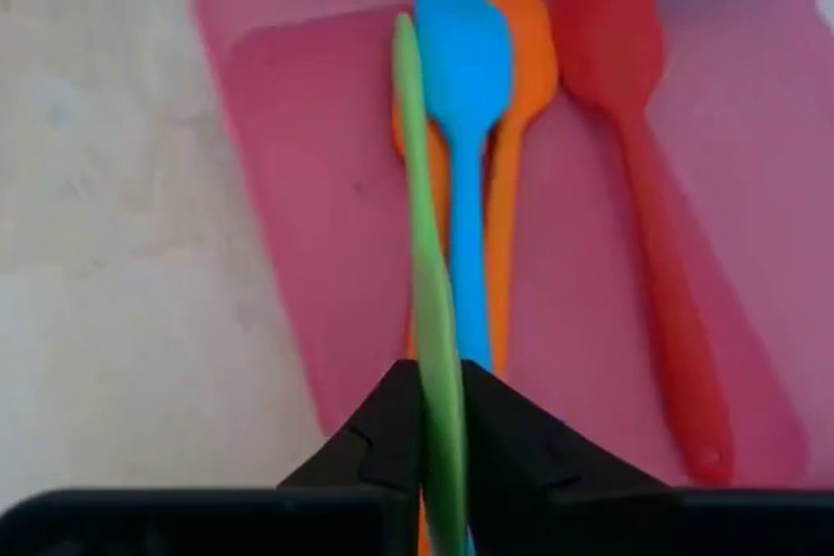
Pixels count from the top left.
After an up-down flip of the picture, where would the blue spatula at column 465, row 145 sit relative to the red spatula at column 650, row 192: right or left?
left
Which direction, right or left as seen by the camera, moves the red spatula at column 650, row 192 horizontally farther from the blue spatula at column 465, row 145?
right
